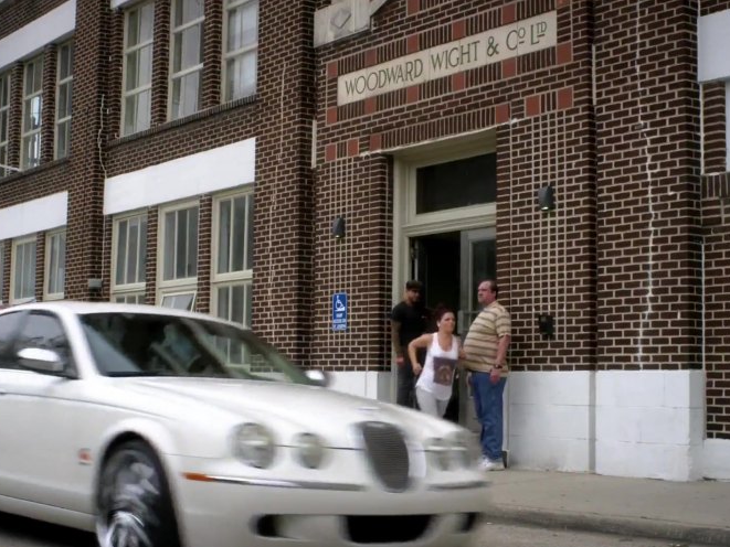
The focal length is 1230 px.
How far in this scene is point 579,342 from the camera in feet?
38.5

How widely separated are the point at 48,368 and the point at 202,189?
34.8 feet

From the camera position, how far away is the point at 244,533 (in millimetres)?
5756

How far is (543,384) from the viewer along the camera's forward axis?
39.7 feet

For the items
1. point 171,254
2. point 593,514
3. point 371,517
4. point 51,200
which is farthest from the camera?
point 51,200

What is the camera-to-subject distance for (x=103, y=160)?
20158mm

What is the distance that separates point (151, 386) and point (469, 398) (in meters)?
7.48

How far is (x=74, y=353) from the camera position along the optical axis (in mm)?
7138

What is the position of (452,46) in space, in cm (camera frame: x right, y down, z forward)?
(95, -246, 1339)

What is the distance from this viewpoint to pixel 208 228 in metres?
17.5

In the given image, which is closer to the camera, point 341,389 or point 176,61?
point 341,389

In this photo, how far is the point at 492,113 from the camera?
1286 cm

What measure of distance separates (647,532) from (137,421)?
3781 mm

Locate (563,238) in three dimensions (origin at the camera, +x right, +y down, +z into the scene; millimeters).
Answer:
(1918, -336, 11968)

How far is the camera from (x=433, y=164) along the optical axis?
14261 millimetres

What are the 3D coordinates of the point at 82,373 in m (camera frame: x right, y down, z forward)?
(-1.61, 0.57, 6.97)

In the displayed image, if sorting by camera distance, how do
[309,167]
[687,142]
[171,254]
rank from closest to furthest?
[687,142] < [309,167] < [171,254]

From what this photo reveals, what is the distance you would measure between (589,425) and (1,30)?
17.0 metres

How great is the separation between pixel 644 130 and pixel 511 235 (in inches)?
71.1

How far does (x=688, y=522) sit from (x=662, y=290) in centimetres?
316

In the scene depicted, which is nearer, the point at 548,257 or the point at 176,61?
the point at 548,257

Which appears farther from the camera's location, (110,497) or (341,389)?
(341,389)

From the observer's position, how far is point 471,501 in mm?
6378
